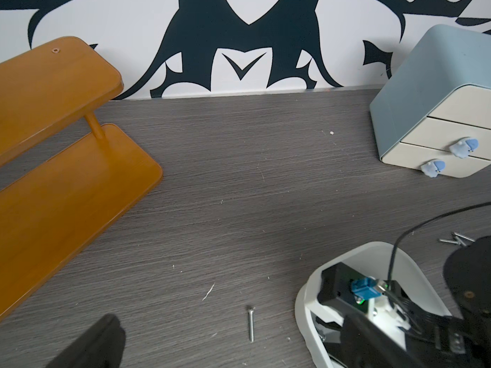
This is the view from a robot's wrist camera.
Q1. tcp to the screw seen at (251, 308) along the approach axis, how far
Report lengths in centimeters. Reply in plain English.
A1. For the fingertips to be even with the screw seen at (251, 308), the arm must advance 14.8 cm.

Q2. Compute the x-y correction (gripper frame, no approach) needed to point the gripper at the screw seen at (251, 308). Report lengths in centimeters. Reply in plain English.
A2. Aligning the claw with the screw seen at (251, 308) in the tool frame takes 3.2 cm to the right and 17.2 cm down.

